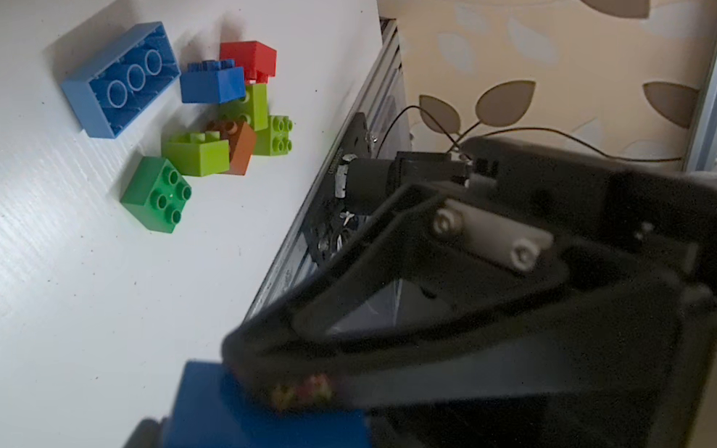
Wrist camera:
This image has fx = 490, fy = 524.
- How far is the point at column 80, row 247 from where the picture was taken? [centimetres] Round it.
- 24 cm
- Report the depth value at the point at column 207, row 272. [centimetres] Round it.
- 35 cm
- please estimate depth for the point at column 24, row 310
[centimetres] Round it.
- 21 cm
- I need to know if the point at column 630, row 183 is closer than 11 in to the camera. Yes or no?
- yes
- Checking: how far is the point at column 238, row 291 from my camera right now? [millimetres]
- 399 mm
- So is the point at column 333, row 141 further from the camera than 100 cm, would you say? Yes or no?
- no
